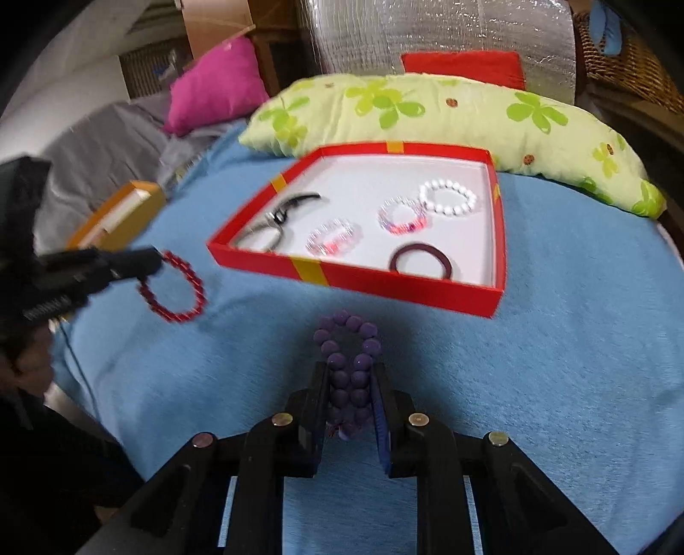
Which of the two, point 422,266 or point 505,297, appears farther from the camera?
point 422,266

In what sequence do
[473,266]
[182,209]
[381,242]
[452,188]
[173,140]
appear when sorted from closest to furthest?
[473,266]
[381,242]
[452,188]
[182,209]
[173,140]

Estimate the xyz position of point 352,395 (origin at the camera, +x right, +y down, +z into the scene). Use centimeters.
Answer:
(0.2, 4.3, 11.5)

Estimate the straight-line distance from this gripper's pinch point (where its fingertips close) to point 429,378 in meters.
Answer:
0.050

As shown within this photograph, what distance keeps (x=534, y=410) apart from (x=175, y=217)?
56.0cm

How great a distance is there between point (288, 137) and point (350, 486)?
1.618 feet

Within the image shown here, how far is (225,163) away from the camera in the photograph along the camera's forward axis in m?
0.528

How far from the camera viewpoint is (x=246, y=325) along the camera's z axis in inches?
7.72

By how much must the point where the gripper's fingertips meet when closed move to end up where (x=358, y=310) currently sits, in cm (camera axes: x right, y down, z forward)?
(0.8, -3.0, 5.6)

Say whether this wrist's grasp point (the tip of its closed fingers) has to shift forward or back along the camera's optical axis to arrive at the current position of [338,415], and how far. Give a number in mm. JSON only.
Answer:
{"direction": "back", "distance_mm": 18}

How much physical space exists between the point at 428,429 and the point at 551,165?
394mm

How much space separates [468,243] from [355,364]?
0.154m

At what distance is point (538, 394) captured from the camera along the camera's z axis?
0.120 meters

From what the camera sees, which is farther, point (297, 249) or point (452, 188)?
point (452, 188)

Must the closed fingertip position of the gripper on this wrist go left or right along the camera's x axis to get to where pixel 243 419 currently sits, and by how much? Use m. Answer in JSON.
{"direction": "left", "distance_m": 0.068}

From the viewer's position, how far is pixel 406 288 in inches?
6.73

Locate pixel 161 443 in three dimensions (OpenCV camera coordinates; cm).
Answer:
(-14.3, 11.1, 14.3)

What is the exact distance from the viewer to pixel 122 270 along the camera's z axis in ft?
0.426

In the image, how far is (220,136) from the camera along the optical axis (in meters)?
0.614

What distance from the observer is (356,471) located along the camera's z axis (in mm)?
119

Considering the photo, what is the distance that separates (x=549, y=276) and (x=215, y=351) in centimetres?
28.3

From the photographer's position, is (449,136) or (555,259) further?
(449,136)

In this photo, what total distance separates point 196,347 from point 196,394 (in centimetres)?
4.4

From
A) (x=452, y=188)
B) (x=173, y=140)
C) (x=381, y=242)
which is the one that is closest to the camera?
(x=381, y=242)

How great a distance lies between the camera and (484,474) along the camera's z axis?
5.6 cm

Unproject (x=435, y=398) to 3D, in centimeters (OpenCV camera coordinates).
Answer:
(5.1, 5.5, 13.6)

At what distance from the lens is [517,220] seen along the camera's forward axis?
224 millimetres
